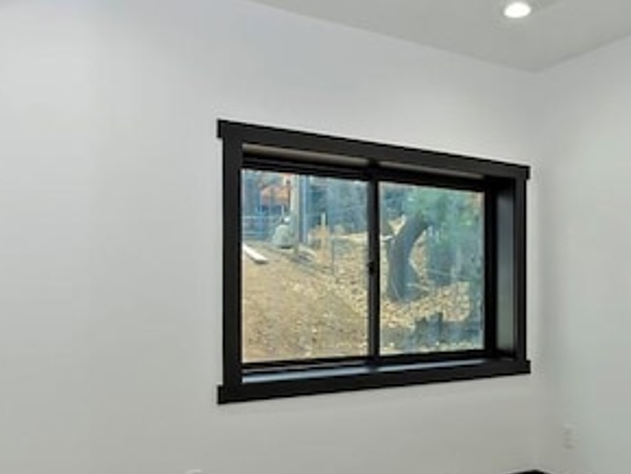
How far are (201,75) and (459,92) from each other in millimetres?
1472

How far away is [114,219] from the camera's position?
2.79m

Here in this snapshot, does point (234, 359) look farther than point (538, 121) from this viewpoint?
No

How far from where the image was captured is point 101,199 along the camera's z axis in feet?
9.11

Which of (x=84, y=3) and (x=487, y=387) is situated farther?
(x=487, y=387)

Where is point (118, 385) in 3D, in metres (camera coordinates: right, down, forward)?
(-0.80, 0.63, 2.73)

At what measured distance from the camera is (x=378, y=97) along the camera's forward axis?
336 cm

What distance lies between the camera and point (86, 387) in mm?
2684

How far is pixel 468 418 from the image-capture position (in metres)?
3.44

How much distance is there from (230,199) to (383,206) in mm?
984

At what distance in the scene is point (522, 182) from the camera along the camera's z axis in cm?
374

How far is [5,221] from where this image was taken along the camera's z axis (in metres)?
2.64

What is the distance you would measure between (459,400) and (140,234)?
1.92 m

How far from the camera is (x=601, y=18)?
3031 mm

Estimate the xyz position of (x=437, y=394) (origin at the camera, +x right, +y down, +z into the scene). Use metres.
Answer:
(0.70, 0.89, 3.37)

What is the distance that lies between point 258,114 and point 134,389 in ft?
4.50

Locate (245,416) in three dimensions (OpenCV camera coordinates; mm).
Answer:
(-311, 845, 2928)

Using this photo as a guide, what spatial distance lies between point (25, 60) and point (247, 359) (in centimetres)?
158

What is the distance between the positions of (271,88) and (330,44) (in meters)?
0.41

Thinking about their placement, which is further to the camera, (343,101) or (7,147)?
(343,101)

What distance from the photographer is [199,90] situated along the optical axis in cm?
300
